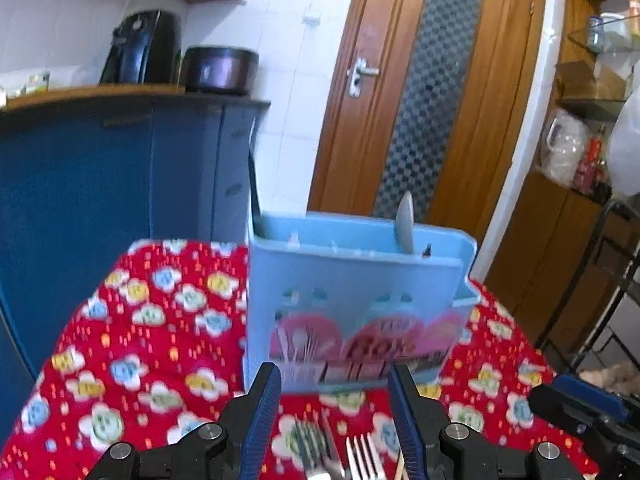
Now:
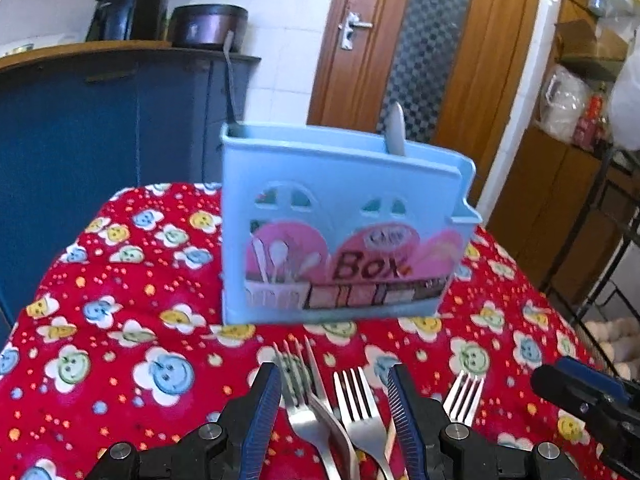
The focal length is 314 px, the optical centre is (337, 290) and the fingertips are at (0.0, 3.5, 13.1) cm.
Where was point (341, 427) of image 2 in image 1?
out of view
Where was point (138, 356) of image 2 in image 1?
[170, 421]
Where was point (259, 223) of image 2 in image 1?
[283, 314]
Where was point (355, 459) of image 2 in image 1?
out of view
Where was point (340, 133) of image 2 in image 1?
[353, 223]
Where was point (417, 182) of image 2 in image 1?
[422, 277]
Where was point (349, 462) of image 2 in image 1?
out of view
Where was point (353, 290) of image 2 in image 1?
[363, 366]
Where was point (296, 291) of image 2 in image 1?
[313, 368]
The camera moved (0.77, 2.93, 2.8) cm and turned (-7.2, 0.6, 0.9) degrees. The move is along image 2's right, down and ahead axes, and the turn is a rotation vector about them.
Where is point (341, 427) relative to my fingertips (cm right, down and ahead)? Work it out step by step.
In image 1: out of view, so can't triangulate
Depth: about 16.1 cm
Right of the camera: about 0.2 cm
Down from the camera: about 7.5 cm
Offset = (right, down, depth) - fingertips = (0.2, 7.5, 16.1) - (0.0, 3.5, 13.1) = (0.2, 4.0, 3.0) cm
Would closing now pinch that exact spot? no
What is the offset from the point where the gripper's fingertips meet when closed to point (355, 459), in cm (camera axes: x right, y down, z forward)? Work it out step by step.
In image 1: out of view, so can't triangulate
Depth: about 14.6 cm
Right of the camera: about 0.9 cm
Down from the camera: about 8.8 cm
Offset = (right, down, depth) - fingertips = (0.9, 8.8, 14.6) - (0.0, 3.5, 13.1) = (0.9, 5.3, 1.5) cm
Would closing now pinch that exact spot? no
